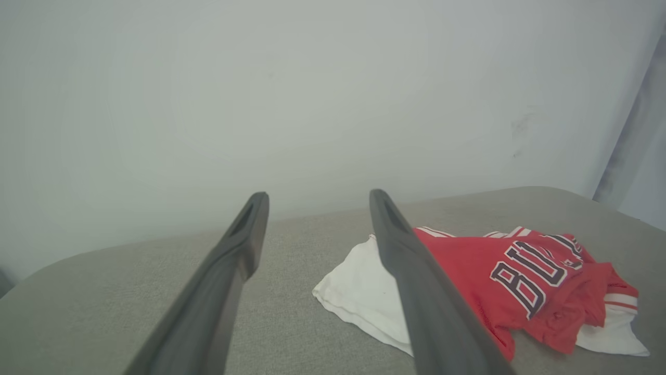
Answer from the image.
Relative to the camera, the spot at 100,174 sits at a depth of 51.0 centimetres.
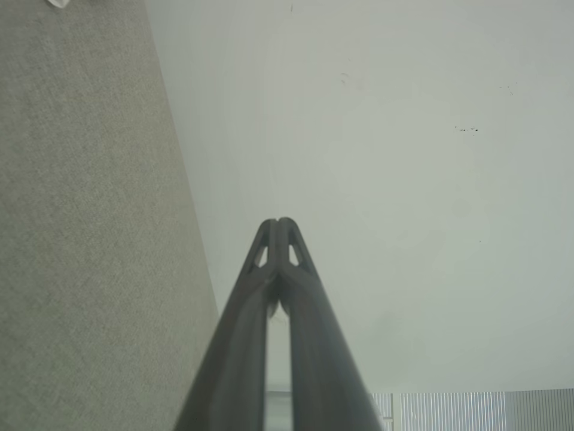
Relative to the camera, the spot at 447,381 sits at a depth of 101.3 centimetres.
